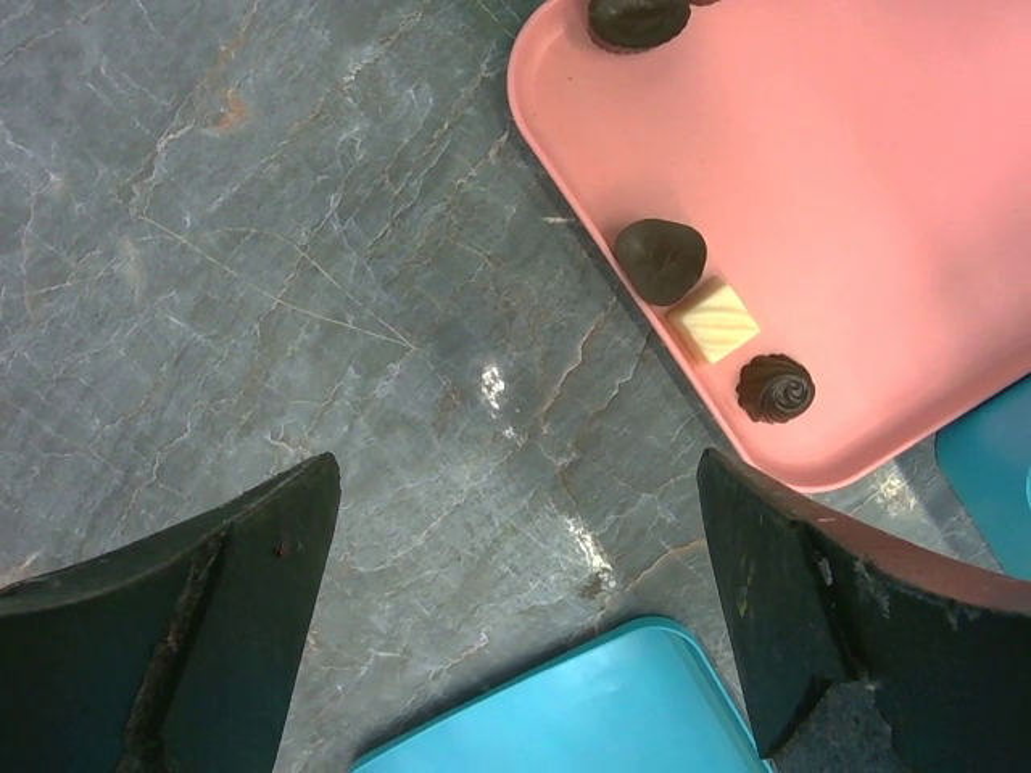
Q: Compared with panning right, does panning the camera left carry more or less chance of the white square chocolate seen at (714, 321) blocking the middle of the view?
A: less
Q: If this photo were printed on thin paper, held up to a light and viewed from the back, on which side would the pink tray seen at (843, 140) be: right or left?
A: left
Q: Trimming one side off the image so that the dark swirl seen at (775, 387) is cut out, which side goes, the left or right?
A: right
